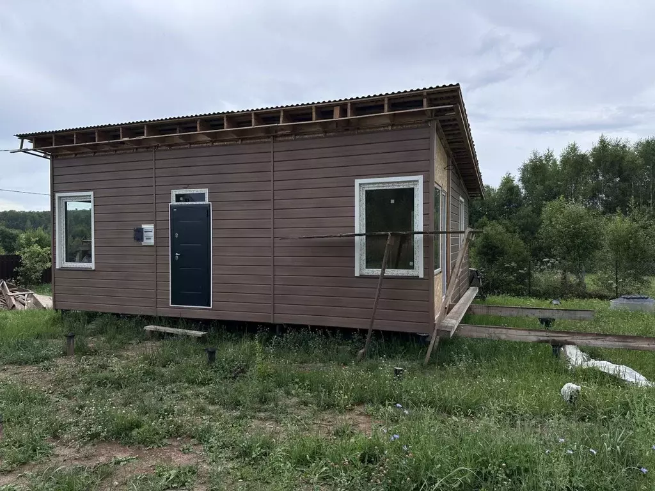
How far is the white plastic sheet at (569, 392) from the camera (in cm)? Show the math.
Opposite edges: (560, 390), (580, 390)
True size ≈ 18.2 cm
Size in the image = 580 - 560 = 20 px
Focal length ≈ 430 px
Depth = focal length × true size / size in the image = 430 × 18.2 / 20 = 391.3 cm
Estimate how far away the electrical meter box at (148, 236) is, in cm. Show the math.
Opposite edges: (148, 224), (147, 245)
True size ≈ 36.9 cm
Size in the image = √((148 - 147)² + (245 - 224)²) = 21 px
Depth = focal length × true size / size in the image = 430 × 36.9 / 21 = 755.6 cm
